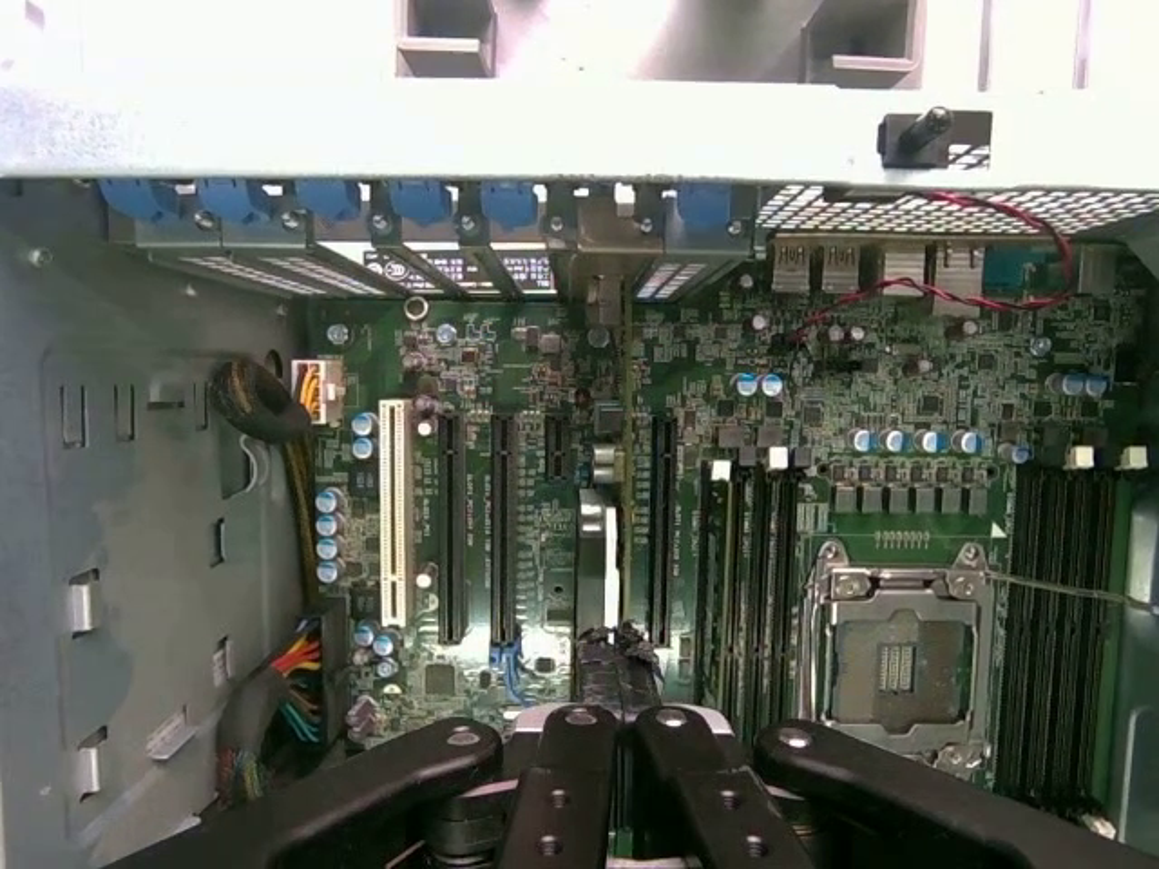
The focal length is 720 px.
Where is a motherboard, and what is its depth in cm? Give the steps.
Pixel: (803, 498)
Opposite edges: (319, 533), (1116, 533)
Apparent size = 1116 - 319 = 797 px
True size ≈ 31.1 cm
Distance from the camera = focal length * true size / apparent size = 720 * 31.1 / 797 = 28.1 cm
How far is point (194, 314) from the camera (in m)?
0.204
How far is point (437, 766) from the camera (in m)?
0.092
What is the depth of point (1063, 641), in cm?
28.0
